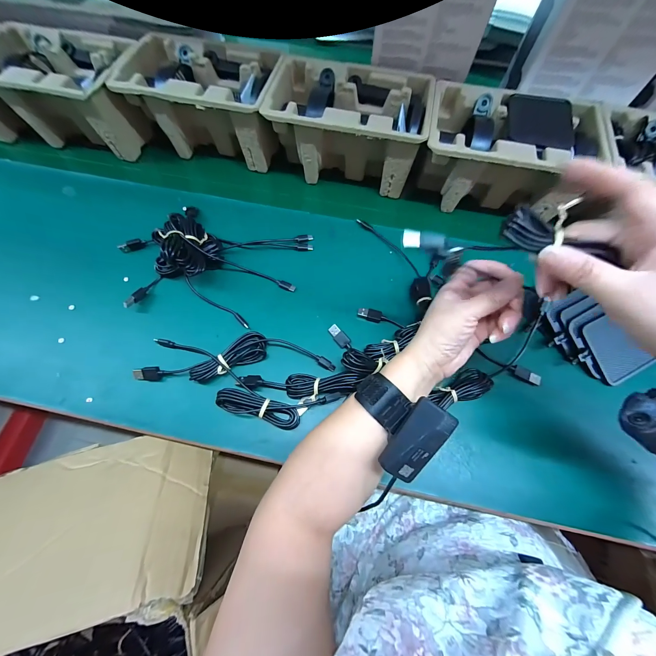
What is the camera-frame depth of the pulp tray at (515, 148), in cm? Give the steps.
Edge pixels: (426, 151), (612, 151)
True size parallel to the image plane ≈ 27.6 cm
Size in the image = 612 - 426 = 186 px
Focal length ≈ 280 px
Distance from the camera = focal length × true size / size in the image = 280 × 27.6 / 186 = 41.5 cm
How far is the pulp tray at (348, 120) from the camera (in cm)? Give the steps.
Edge pixels: (259, 111), (427, 139)
True size parallel to the image plane ≈ 26.6 cm
Size in the image = √((427 - 259)² + (139 - 111)²) = 170 px
Distance from the camera = focal length × true size / size in the image = 280 × 26.6 / 170 = 43.8 cm
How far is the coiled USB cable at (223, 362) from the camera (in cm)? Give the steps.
Edge pixels: (132, 373), (323, 356)
True size parallel to the image plane ≈ 23.1 cm
Size in the image = √((323 - 132)² + (373 - 356)²) = 192 px
Distance from the camera = focal length × true size / size in the image = 280 × 23.1 / 192 = 33.7 cm
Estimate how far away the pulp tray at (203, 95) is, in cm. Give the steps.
Edge pixels: (106, 83), (267, 83)
True size parallel to the image plane ≈ 26.1 cm
Size in the image = 267 - 106 = 161 px
Distance from the camera = focal length × true size / size in the image = 280 × 26.1 / 161 = 45.4 cm
